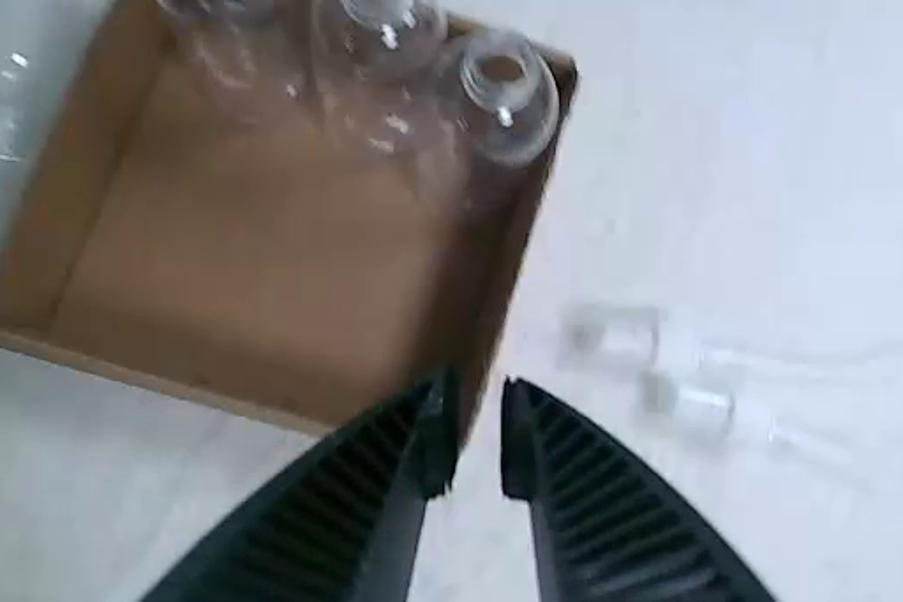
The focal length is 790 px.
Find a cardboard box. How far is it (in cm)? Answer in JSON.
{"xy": [200, 258], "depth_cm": 30.4}
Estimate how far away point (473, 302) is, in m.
0.315
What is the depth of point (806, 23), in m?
0.361
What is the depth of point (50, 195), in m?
0.264
